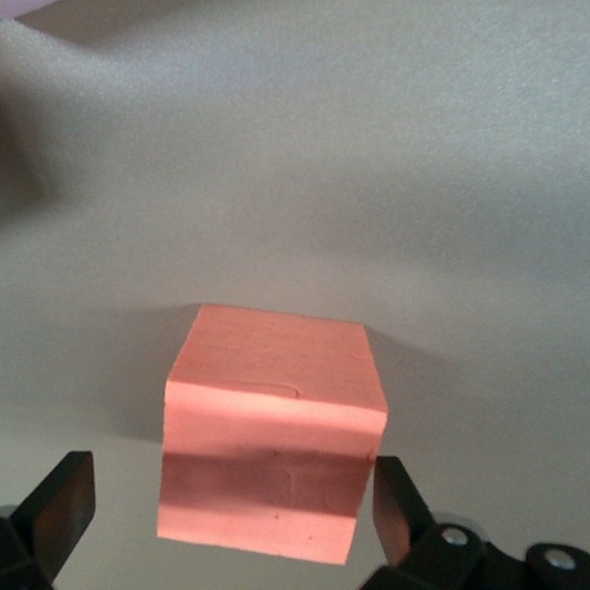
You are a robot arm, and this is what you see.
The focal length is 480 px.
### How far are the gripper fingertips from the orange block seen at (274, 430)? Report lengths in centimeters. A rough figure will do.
4

